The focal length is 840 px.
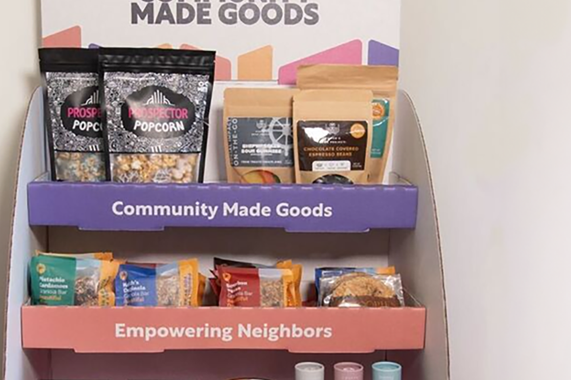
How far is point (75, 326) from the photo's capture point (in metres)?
1.06

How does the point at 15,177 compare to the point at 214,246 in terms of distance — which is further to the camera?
the point at 214,246

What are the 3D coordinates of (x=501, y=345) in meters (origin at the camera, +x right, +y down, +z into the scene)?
(0.34, 0.25, 1.36)

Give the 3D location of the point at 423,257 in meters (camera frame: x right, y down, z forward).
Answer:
(0.19, 0.09, 1.17)

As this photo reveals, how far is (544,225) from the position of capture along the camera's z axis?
50.4 inches

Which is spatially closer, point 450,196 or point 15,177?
point 15,177

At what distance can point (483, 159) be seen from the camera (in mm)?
1359

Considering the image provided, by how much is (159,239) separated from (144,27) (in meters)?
0.33

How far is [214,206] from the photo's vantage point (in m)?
1.15

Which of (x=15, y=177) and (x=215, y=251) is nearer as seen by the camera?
(x=15, y=177)

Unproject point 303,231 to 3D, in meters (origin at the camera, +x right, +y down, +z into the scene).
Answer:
(0.02, 0.06, 1.20)

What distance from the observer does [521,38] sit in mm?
1294

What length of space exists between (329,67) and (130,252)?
0.42 metres

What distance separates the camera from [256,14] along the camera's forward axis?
4.33 feet

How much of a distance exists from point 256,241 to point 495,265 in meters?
0.38

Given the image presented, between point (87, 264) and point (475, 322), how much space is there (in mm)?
645

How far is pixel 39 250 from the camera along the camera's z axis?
1227 mm

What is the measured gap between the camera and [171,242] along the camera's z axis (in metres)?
1.33

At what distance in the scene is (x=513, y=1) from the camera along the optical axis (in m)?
1.30

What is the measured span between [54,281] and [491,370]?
0.72 metres

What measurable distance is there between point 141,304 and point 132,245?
19 cm
